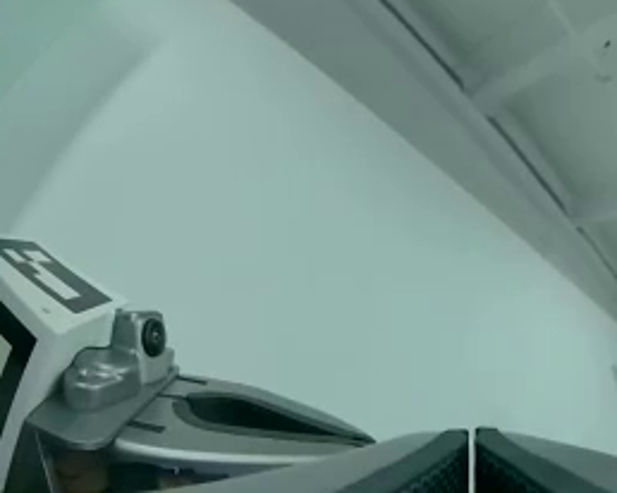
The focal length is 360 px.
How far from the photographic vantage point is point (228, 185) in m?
1.53

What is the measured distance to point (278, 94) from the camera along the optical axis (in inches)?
67.96

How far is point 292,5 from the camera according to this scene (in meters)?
2.09

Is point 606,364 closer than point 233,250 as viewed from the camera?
No

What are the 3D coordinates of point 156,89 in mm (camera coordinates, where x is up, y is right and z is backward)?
(616, -651, -1507)

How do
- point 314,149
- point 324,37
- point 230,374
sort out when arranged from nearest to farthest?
1. point 230,374
2. point 314,149
3. point 324,37

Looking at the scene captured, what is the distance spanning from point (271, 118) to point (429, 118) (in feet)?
3.89

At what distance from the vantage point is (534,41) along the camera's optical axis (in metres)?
1.87

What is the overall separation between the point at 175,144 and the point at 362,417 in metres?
1.31

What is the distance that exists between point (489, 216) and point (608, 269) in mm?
2074

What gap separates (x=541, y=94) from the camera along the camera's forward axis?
210.1 cm

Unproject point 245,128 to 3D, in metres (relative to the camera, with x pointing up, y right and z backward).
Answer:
(0.499, -0.288, -1.614)

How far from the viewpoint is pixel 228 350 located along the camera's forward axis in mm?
1363

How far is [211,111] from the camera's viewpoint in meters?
1.58

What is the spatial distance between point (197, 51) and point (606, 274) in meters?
3.85

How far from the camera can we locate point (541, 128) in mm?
2318

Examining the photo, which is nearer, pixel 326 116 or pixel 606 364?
pixel 326 116

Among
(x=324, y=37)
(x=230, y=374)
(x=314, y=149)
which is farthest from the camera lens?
(x=324, y=37)

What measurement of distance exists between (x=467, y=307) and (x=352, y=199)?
33.51 inches

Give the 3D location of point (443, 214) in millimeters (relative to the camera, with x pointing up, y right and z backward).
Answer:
(186, 732, -1910)

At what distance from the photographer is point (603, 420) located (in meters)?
2.02

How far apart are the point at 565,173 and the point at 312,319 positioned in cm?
255.7

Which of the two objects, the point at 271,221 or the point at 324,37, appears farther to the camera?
the point at 324,37
